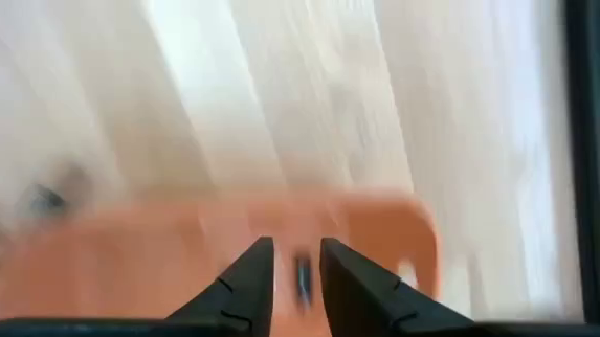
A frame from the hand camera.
**Question:** What lateral and vertical jog brings the TCP onto the line toward the dark battery near (303, 277)?
**Answer:** 15mm right; 90mm down.

**Question:** Range to the dark battery near (303, 277)?
**Answer:** Approximately 244mm.

